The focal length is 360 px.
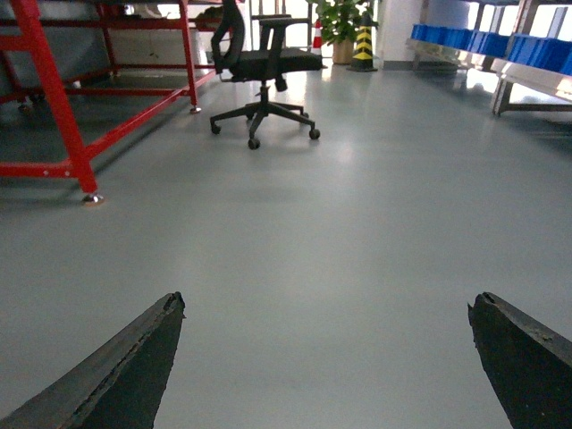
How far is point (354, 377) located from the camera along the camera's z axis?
29.29 inches

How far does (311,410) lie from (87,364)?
2.300 feet

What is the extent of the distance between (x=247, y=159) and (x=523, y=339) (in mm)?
1774

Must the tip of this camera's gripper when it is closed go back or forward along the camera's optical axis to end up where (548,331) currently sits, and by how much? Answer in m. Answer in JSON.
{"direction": "back", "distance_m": 0.021}

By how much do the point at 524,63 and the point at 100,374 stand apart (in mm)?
2599

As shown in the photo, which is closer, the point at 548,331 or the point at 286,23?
the point at 548,331

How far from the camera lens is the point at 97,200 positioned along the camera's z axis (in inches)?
54.99

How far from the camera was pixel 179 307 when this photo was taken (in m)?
0.101

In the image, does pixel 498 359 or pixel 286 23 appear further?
pixel 286 23

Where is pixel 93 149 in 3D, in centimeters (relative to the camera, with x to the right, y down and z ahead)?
(-83.8, -29.9, 149.1)

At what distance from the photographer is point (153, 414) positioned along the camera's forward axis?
87mm

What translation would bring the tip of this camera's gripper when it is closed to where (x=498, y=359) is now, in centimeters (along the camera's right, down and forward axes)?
(4.1, 1.1, -1.4)

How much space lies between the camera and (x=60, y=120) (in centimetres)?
122.6

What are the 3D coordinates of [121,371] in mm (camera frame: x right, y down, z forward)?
(-35, 31, 73)

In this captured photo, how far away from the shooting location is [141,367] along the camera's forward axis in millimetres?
80

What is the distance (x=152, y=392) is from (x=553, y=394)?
0.286 feet

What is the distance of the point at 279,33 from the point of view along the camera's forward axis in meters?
1.729

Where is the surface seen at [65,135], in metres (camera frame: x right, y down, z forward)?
(-0.808, -0.304, 1.260)

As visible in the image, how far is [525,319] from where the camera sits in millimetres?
83

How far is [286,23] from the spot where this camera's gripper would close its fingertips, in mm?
1894

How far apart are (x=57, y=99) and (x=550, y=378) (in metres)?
1.458

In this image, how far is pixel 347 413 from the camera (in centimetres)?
67.8
